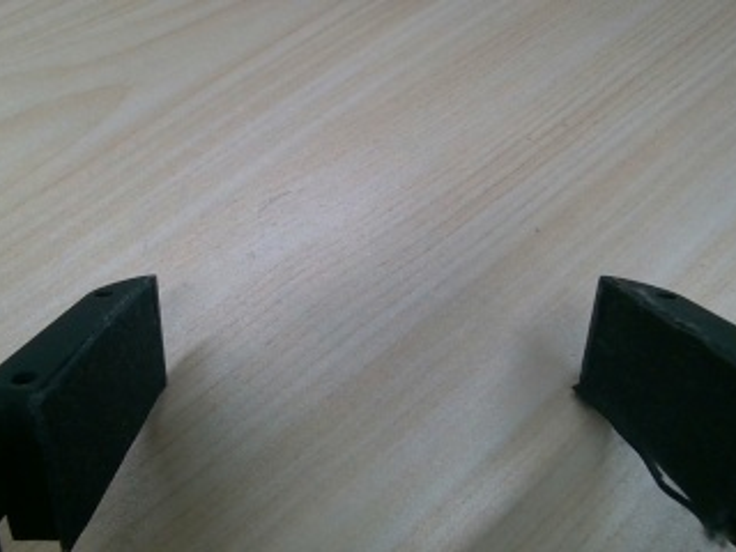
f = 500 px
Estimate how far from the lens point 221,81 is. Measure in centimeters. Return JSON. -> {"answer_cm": 13.9}
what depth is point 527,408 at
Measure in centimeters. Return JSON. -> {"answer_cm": 10.2}
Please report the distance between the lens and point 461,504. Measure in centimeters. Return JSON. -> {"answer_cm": 9.3}
